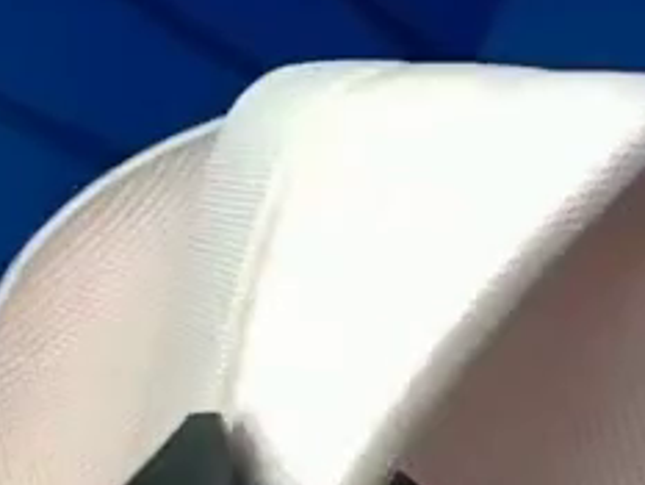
> Does the spot at 192,73 lie farther from the camera than the pink slide at 610,289?
Yes.
> Give me the range from the camera to the spot at 618,112. Answer in cm. Number only.
8.8
> How far back from the lens is the spot at 200,101, in cm? Number only.
18.7
